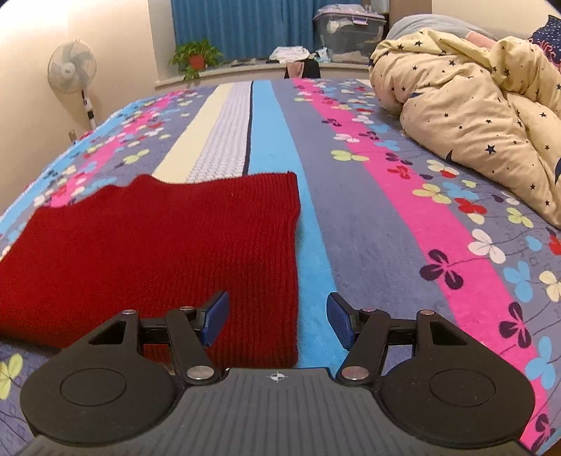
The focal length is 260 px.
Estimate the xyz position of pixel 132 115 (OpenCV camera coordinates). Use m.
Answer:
(-0.691, -0.565, 1.009)

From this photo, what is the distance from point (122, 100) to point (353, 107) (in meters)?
1.879

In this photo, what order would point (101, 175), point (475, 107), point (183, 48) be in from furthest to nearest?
1. point (183, 48)
2. point (101, 175)
3. point (475, 107)

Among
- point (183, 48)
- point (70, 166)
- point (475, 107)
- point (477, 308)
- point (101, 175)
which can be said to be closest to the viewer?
point (477, 308)

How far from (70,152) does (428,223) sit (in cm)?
112.9

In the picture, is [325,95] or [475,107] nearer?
[475,107]

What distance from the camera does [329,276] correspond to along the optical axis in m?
0.277

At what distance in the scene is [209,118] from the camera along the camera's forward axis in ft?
2.570

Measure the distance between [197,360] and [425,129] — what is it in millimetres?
664

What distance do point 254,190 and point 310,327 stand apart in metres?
0.196

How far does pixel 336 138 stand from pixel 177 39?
94.91 inches

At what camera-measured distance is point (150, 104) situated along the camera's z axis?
114.3 cm

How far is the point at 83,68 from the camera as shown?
1.218 m

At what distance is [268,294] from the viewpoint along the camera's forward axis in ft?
0.705

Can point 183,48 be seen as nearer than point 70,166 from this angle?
No

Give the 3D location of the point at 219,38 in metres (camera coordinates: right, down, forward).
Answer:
(-0.572, -1.893, 1.963)

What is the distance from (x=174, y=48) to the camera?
1.904 meters

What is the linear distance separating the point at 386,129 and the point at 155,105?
1.086 metres

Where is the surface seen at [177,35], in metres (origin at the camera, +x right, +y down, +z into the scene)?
(-0.985, -1.949, 1.876)

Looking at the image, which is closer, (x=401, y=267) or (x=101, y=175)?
(x=401, y=267)

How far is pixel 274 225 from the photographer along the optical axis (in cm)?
28.7

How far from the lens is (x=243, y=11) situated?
5.883 ft

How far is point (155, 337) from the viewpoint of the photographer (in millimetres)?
83
